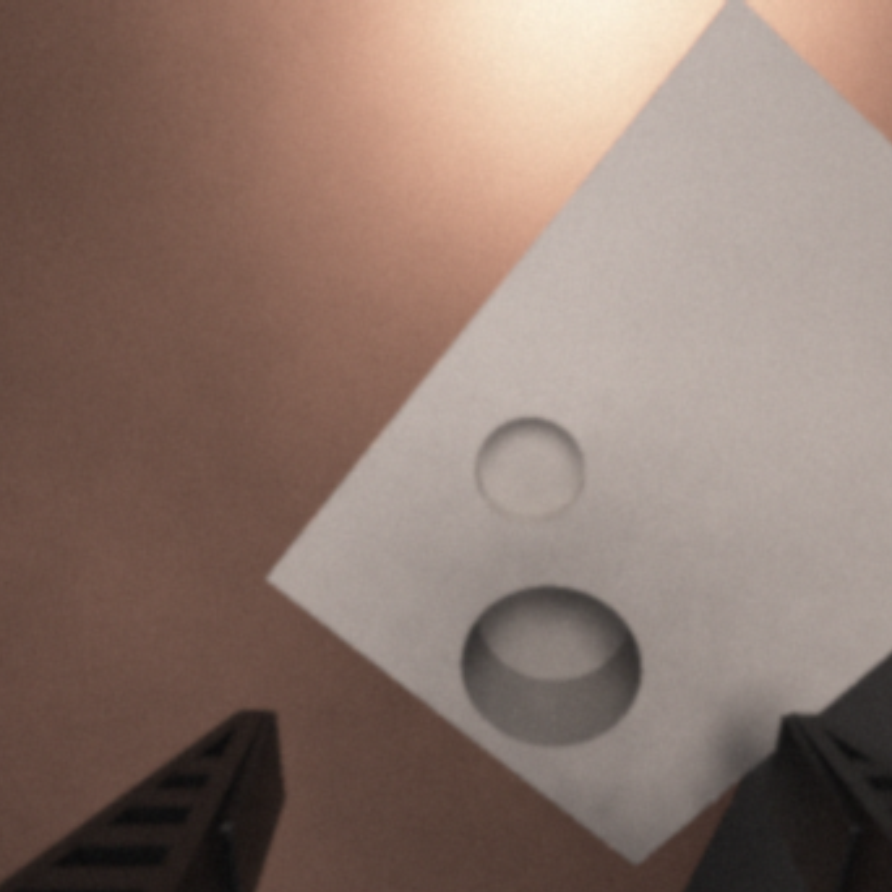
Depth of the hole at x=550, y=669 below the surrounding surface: 2.6 cm
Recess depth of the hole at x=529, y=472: 0.6 cm
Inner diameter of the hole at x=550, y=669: 3.5 cm
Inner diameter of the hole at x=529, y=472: 2.0 cm
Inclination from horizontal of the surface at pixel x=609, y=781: 0 deg
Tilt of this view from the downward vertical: 15 deg
